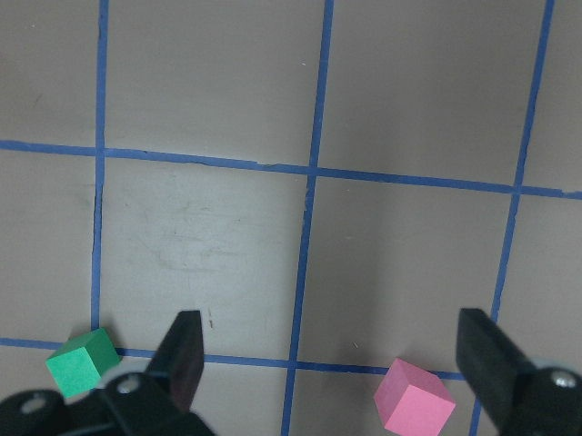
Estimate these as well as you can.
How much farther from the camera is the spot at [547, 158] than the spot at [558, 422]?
40.8 cm.

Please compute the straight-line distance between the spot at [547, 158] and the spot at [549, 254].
11.5 cm.

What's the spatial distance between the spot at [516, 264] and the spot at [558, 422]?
47.6 cm.

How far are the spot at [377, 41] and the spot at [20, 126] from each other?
39.9 cm.

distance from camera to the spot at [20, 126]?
45.9 cm.

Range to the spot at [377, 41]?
46.1 cm.

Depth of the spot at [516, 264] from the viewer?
50.7 cm.

